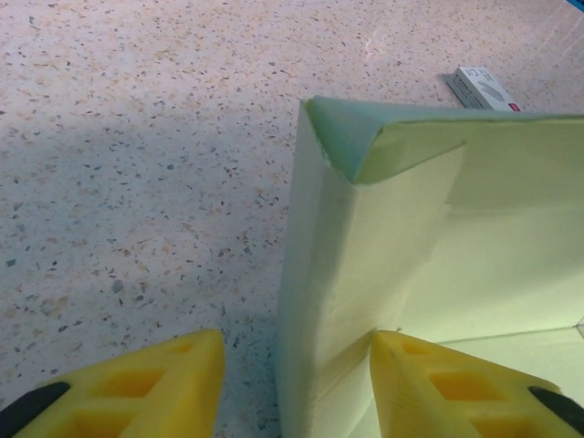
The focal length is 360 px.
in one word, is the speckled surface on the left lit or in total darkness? lit
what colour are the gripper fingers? mostly yellow
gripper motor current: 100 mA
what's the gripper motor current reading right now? the gripper motor current is 100 mA.
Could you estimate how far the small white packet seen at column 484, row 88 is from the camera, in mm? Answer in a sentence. The camera is 263 mm from the small white packet seen at column 484, row 88.
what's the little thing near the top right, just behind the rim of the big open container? it's a small white box with some printing and a bit of red on it.
